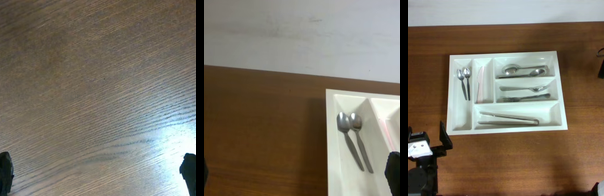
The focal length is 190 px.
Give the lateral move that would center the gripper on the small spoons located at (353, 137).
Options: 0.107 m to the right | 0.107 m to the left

0.107 m to the right

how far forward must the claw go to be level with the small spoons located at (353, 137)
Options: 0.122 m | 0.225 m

0.225 m

